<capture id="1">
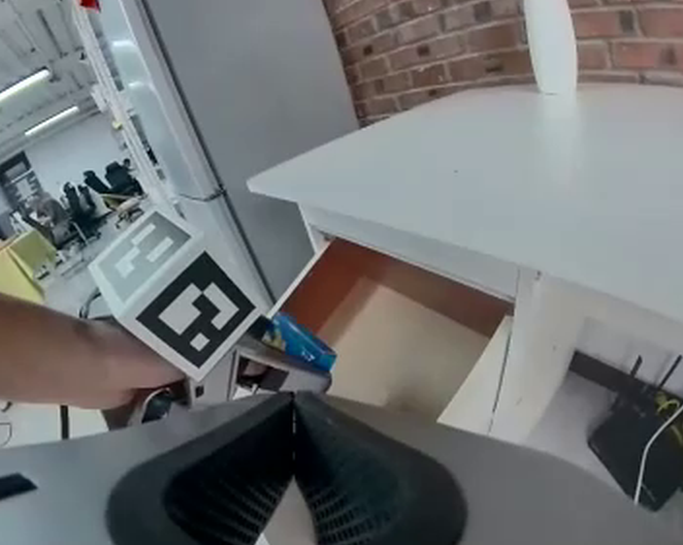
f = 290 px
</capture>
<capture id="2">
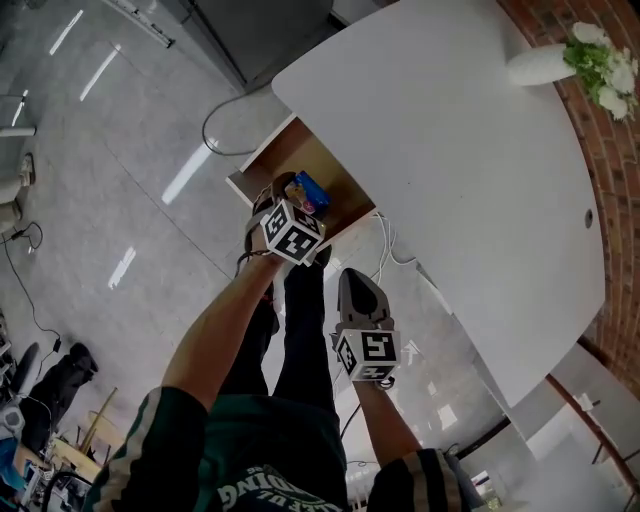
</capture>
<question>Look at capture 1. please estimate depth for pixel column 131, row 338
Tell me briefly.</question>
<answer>About 17.1 centimeters from the camera.</answer>
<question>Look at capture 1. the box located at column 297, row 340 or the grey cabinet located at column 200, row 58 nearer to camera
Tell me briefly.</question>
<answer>The box is the nearer one.</answer>
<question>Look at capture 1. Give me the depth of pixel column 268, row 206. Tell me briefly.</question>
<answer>About 77.5 centimeters from the camera.</answer>
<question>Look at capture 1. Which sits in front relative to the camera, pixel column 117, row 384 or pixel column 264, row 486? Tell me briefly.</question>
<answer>Going with pixel column 264, row 486.</answer>
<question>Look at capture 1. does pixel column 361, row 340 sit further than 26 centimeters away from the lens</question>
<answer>yes</answer>
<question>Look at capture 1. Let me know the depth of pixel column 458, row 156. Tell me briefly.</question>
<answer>24.7 centimeters, roughly.</answer>
